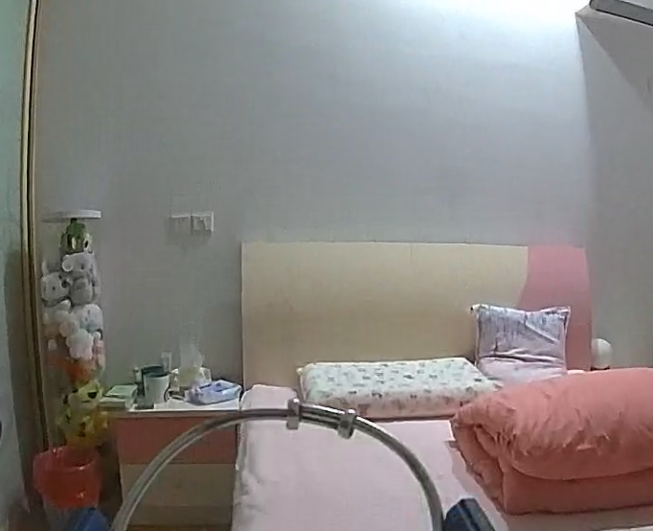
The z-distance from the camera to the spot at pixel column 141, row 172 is two hundred thirty centimetres.
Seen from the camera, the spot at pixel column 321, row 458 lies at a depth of one hundred fifty-two centimetres.
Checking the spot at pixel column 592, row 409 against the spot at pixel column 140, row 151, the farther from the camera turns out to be the spot at pixel column 140, row 151.
